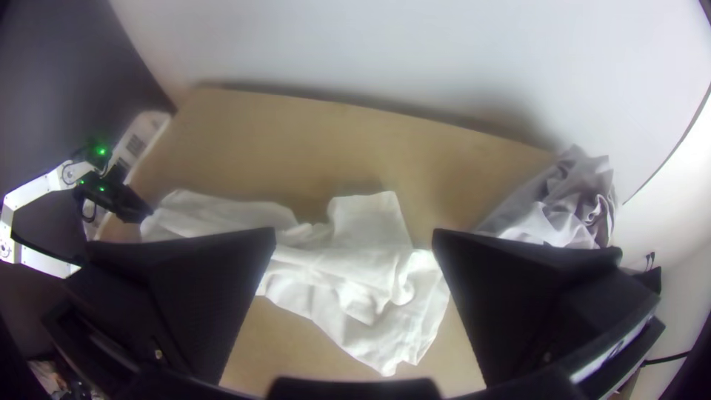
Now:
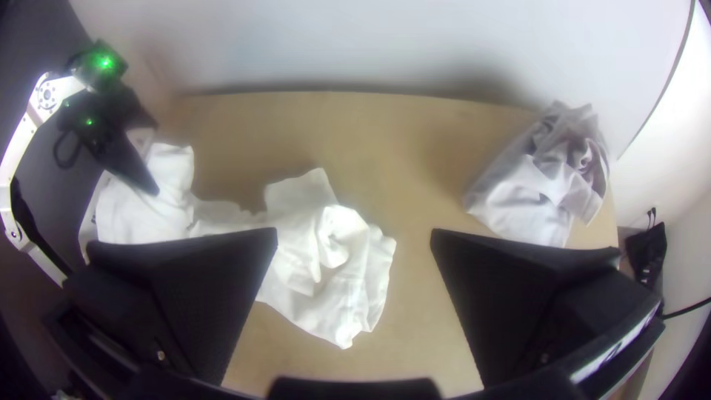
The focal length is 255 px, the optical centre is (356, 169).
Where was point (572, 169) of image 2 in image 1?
[578, 221]
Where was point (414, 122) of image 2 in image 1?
[432, 151]
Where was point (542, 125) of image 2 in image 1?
[557, 169]
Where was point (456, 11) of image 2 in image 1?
[487, 41]
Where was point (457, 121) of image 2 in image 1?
[474, 155]
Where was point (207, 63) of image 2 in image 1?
[229, 57]
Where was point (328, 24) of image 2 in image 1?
[357, 36]
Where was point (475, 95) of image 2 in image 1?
[494, 126]
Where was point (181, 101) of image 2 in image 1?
[198, 92]
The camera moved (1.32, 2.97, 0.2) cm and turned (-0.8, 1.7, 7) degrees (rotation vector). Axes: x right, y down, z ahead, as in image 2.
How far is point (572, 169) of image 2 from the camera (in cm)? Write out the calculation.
Match in image 1: (578, 221)
Lens distortion: too large to triangulate
Depth ~ 24.5 cm
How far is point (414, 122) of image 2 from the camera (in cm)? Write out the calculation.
Match in image 1: (432, 151)
Lens distortion: small
Without the rotation = (432, 151) rotated by (0.8, -1.7, -7) degrees = (421, 139)
Disparity in y = 139 - 122 = 17 px
Pixels from centre = 139 - 169 = -30 px
Depth = (focal length * move down - pixels from centre * move ahead) / disparity = (255 * 2.97 - (-30) * 0.2) / 17 = (757.35 - (-6)) / 17 = 763.35 / 17 = 44.9 cm
